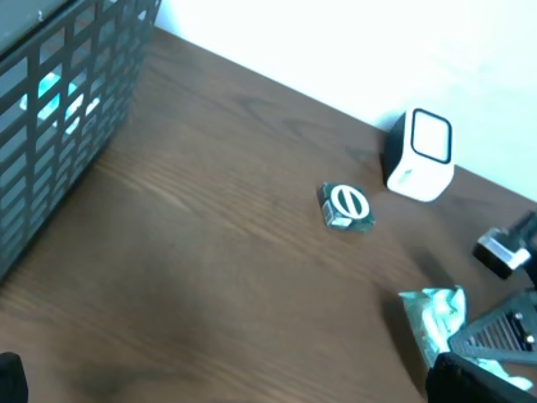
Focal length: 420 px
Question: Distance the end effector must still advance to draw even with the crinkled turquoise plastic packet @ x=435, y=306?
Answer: 10.0 in

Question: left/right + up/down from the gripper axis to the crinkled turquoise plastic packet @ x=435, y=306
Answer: right by 7.9 in, down by 6.5 in

